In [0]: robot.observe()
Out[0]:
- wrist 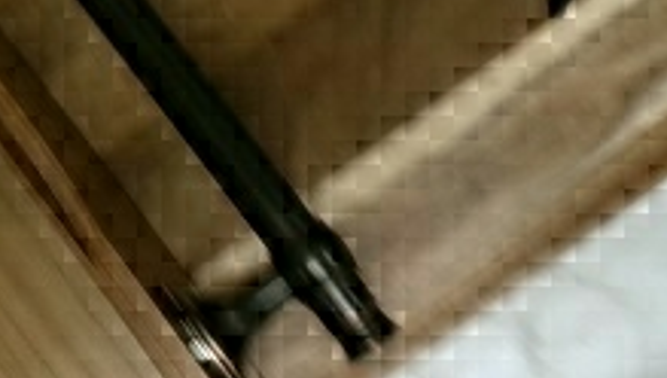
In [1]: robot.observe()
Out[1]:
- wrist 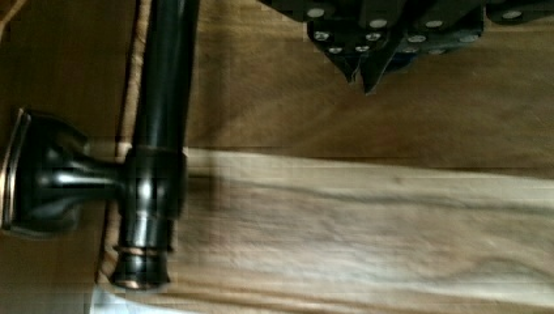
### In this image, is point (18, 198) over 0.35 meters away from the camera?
no

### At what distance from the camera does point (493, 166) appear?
0.224 meters

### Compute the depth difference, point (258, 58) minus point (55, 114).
0.063 meters

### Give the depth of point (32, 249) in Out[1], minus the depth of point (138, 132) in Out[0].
-0.253 meters

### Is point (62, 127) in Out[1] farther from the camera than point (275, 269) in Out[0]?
no

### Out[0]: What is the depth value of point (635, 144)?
0.428 meters

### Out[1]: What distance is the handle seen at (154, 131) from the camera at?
0.173 meters

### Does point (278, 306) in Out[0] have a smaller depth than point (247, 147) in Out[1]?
no

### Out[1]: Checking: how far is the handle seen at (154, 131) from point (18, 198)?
0.056 meters

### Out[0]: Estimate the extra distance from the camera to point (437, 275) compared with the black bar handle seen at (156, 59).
0.057 meters

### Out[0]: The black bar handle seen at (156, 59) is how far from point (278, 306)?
0.107 meters

